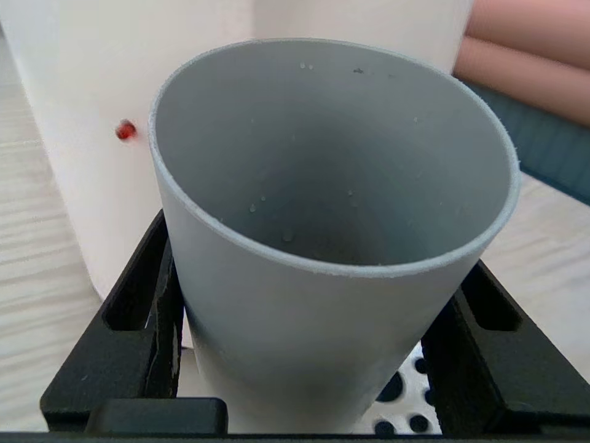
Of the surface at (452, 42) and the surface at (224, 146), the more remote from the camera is the surface at (452, 42).
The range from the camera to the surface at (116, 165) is 138 mm.
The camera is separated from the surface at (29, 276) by 240 mm.
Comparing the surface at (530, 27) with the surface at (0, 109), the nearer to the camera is the surface at (0, 109).
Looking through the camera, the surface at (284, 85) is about 111 mm away.
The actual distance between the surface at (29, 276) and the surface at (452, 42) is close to 267 mm.
